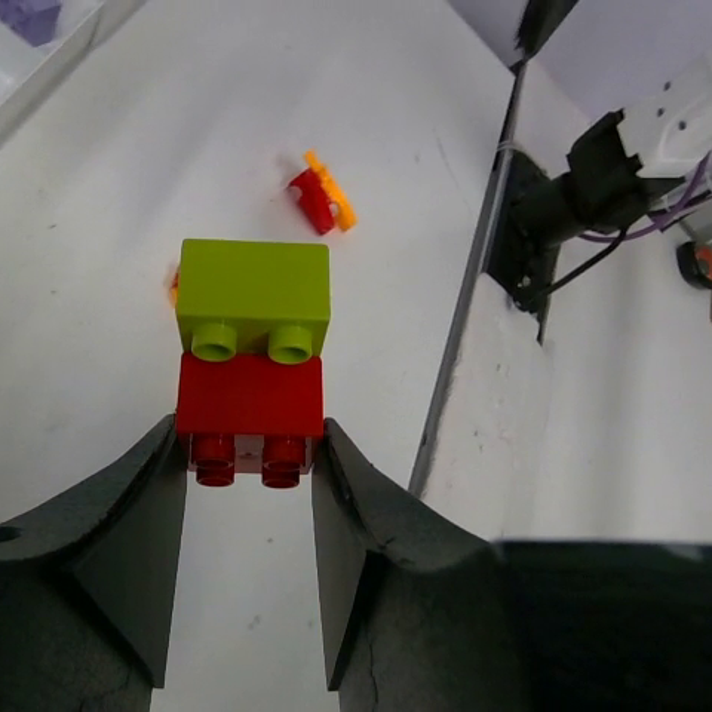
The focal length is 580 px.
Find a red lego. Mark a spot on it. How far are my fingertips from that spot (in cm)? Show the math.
Where the fingertips would meet: at (250, 428), depth ~ 14.9 cm
Red lego: at (248, 408), depth ~ 12.4 cm
Ahead = object depth - fingertip depth = 12.4 - 14.9 = -2.5 cm
Right of the fingertips ~ 0.0 cm
Down from the fingertips ~ -0.7 cm
Distance = sqrt(ahead**2 + right**2 + down**2) = sqrt((-2.5)**2 + 0.0**2 + (-0.7)**2) = 2.6 cm
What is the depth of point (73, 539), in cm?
7.2
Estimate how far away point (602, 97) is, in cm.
75.9
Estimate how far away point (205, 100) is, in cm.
43.3
